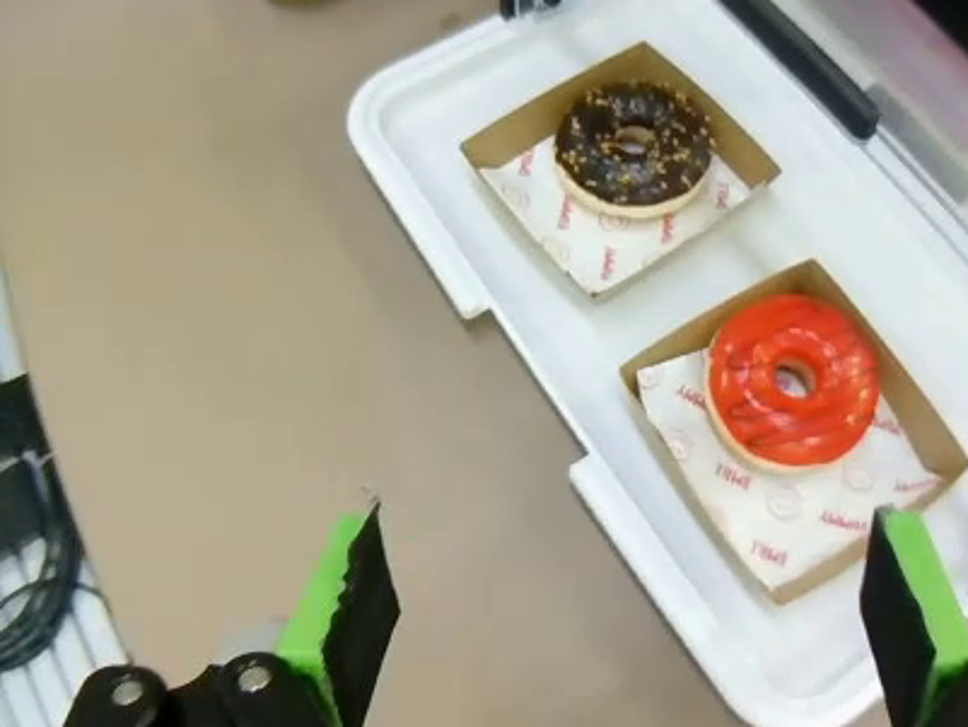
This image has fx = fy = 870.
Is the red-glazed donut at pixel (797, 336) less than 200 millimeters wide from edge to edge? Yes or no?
yes
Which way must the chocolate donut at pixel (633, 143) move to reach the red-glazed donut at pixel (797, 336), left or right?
right
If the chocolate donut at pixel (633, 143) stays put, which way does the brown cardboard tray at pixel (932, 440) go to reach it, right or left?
left
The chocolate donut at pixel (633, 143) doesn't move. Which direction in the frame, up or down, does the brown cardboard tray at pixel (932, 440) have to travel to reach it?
up
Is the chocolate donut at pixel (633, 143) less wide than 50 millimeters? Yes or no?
no
